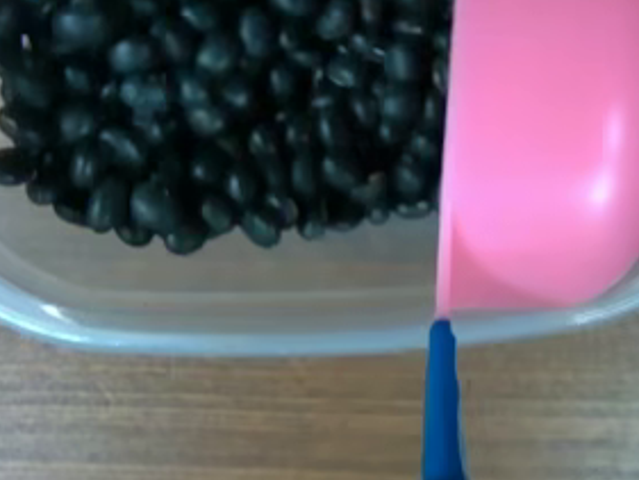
Checking: how far is the point at x=326, y=185 from my camera right now? 174 millimeters
Checking: how far is the point at x=253, y=114 from my camera right now? 170 millimeters
Checking: how far is the point at x=71, y=55 from my camera right now? 159 millimeters
Checking: how far is the point at x=364, y=89 from my camera right now? 170 millimeters
